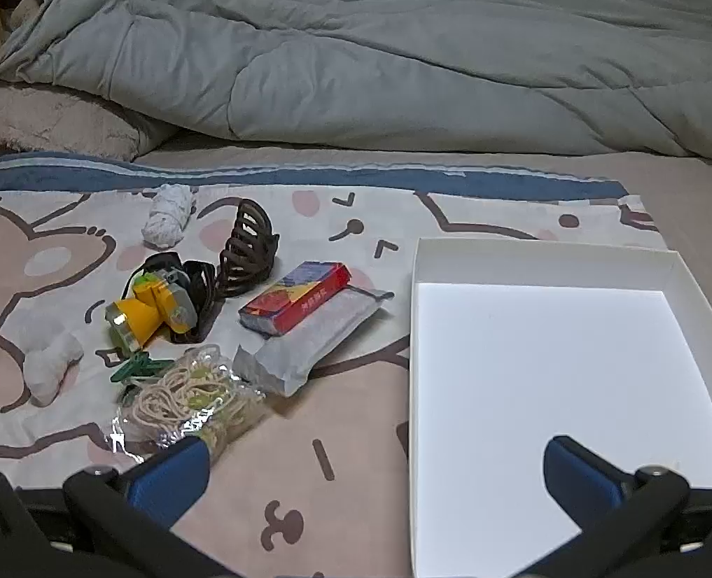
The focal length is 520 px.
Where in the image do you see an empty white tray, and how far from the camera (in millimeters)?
(568, 374), 407 millimeters

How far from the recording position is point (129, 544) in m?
0.062

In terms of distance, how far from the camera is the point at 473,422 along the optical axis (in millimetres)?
376

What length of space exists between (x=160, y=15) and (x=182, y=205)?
0.398 metres

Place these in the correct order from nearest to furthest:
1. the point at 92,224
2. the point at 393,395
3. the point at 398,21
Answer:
the point at 393,395, the point at 92,224, the point at 398,21

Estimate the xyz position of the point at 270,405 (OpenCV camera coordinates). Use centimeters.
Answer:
(-6.7, 9.0, 39.6)

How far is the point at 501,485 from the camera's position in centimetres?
33.3

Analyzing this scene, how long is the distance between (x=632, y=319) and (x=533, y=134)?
0.368 m

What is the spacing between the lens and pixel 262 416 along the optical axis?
15.28 inches

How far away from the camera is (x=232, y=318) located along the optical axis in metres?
0.475

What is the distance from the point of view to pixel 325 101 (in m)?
0.713

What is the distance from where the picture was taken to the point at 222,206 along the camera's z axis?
0.586 meters

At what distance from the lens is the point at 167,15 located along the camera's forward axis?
719 millimetres

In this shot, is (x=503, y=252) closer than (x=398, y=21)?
Yes

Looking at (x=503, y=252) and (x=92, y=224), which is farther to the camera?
(x=92, y=224)

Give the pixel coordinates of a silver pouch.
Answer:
[314, 340]

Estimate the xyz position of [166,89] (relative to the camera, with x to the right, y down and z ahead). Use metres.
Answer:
(-0.276, -0.289, 0.682)

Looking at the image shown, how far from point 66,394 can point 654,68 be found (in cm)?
90.9

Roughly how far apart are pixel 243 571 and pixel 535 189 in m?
0.542

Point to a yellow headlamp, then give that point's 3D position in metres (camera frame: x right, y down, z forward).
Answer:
(153, 311), at (-0.183, 0.019, 0.446)
